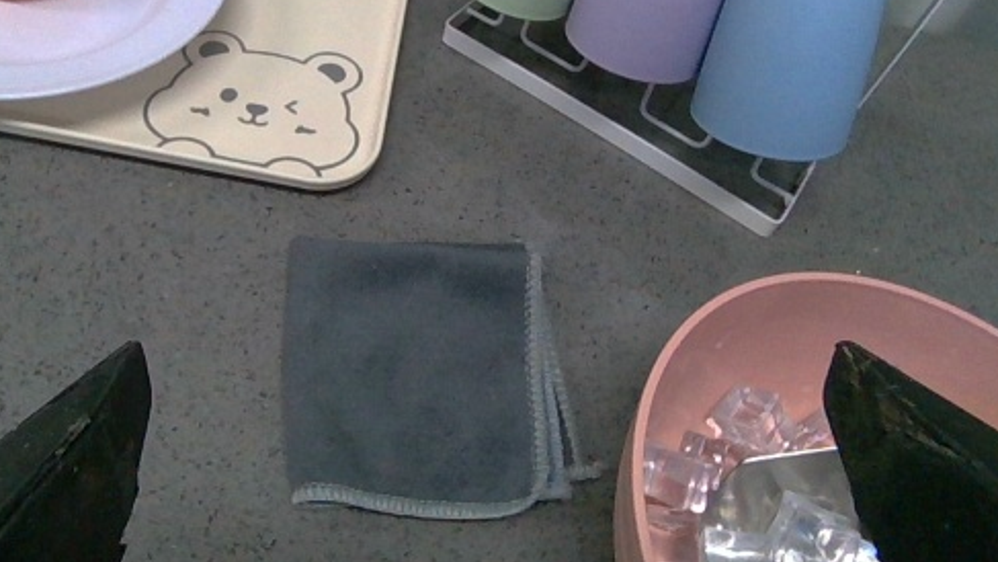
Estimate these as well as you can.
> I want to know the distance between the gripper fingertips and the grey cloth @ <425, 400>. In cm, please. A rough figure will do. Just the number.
25
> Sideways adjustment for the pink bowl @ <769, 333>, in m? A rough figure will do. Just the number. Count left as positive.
-0.13
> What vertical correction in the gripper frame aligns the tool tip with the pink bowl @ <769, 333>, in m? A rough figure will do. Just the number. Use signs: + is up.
-0.14
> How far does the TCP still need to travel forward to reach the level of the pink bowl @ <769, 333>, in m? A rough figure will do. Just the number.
0.17
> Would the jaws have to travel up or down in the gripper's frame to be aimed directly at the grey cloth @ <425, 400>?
down
